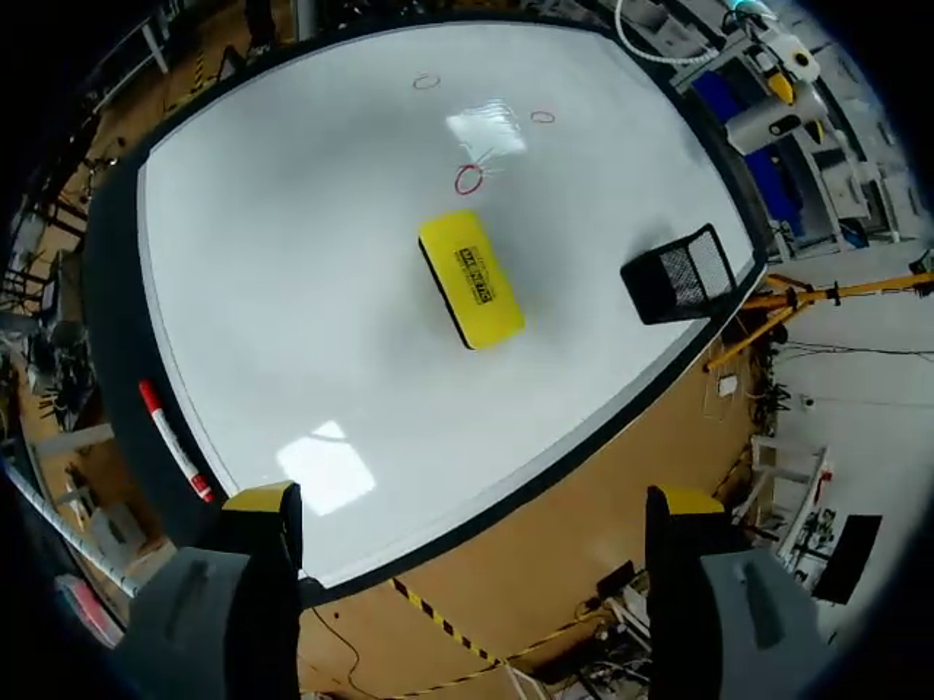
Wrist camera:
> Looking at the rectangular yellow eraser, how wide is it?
Approximately 2.0 inches.
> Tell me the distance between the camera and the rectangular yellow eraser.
I'd say 9.1 inches.
